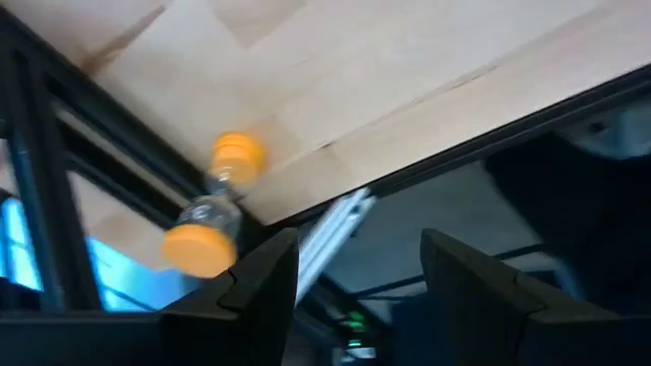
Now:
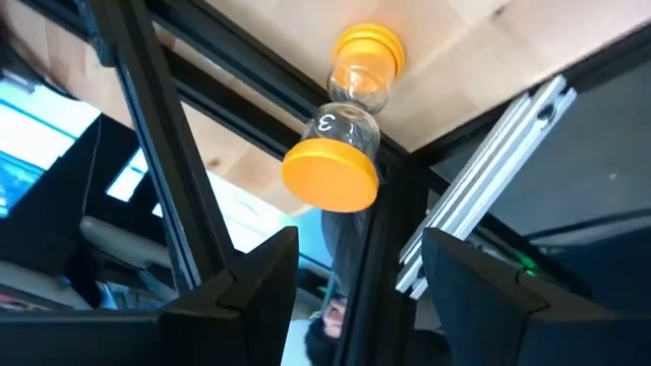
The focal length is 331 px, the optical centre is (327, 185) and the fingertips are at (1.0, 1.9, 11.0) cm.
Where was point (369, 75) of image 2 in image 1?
[237, 174]
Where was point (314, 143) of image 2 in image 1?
[190, 229]
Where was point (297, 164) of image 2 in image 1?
[174, 244]
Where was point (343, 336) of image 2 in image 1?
out of view
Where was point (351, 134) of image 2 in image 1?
[219, 221]
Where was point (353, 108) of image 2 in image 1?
[223, 201]
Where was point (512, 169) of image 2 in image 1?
[333, 245]
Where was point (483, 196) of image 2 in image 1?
[316, 263]
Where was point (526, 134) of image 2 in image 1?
[342, 223]
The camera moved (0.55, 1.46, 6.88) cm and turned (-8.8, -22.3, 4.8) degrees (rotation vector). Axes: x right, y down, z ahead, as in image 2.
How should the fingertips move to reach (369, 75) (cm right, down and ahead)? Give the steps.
Same point in image 1: (237, 174)
Lens distortion: small
Corrected for the turn = (237, 174) rotated by (8.8, 22.3, -4.8) degrees = (365, 125)
Parallax in y = 125 − 75 = 50 px
Pixels from centre = 125 − 185 = -60 px
Depth = (focal length × move down − pixels from centre × move ahead) / parallax = (331 × 1.46 − (-60) × 6.88) / 50 = (483.26 − (-412.8)) / 50 = 896.06 / 50 = 17.9 cm
Right of the camera = (x − centre x) × depth / focal length = (369 − 327) × 17.9 / 331 = 2.3 cm
Down from the camera = (y − centre y) × depth / focal length = (75 − 185) × 17.9 / 331 = -5.9 cm
From the fingertips = (right, down, depth) − fingertips = (2.3, -5.9, 17.9) − (1.0, 1.9, 11.0) = (1.3, -7.8, 6.9) cm
Between the fingers? no
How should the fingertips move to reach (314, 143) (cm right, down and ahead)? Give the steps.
Same point in image 1: (190, 229)
Lens distortion: small
Corrected for the turn = (190, 229) rotated by (8.8, 22.3, -4.8) degrees = (328, 181)
Parallax in y = 181 − 143 = 38 px
Pixels from centre = 181 − 185 = -4 px
Depth = (focal length × move down − pixels from centre × move ahead) / parallax = (331 × 1.46 − (-4) × 6.88) / 38 = (483.26 − (-27.52)) / 38 = 510.78 / 38 = 13.4 cm
Right of the camera = (x − centre x) × depth / focal length = (314 − 327) × 13.4 / 331 = -0.5 cm
Down from the camera = (y − centre y) × depth / focal length = (143 − 185) × 13.4 / 331 = -1.7 cm
From the fingertips = (right, down, depth) − fingertips = (-0.5, -1.7, 13.4) − (1.0, 1.9, 11.0) = (-1.5, -3.6, 2.4) cm
Between the fingers? no
